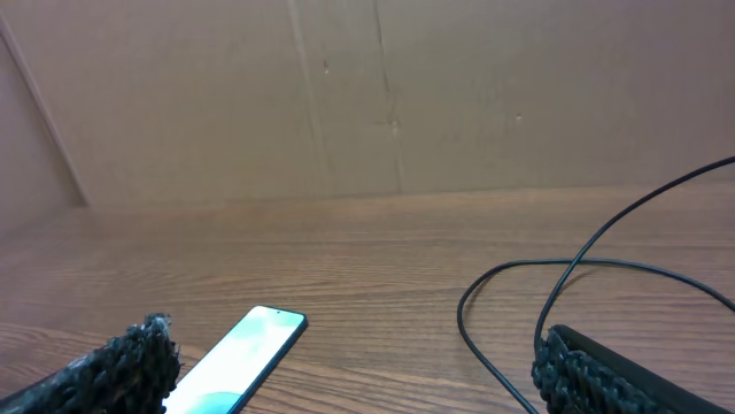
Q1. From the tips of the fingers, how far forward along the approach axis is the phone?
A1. 15.5 centimeters.

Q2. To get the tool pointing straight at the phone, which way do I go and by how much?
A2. Left: 13.2 centimeters; down: 21.1 centimeters.

